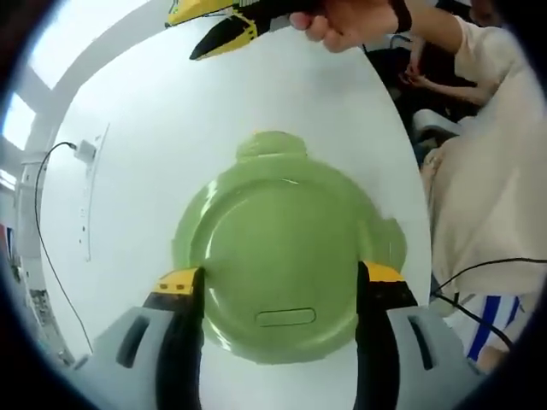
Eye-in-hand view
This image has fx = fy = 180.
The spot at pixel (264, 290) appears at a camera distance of 0.11 metres.
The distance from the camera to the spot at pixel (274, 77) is 0.24 metres.
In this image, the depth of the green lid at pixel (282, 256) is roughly 0.12 metres.
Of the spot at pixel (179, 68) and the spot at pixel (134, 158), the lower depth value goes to the spot at pixel (134, 158).
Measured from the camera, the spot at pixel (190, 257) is 0.11 metres away.
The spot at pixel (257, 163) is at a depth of 0.13 metres.
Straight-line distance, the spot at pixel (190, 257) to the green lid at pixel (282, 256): 0.07 metres.
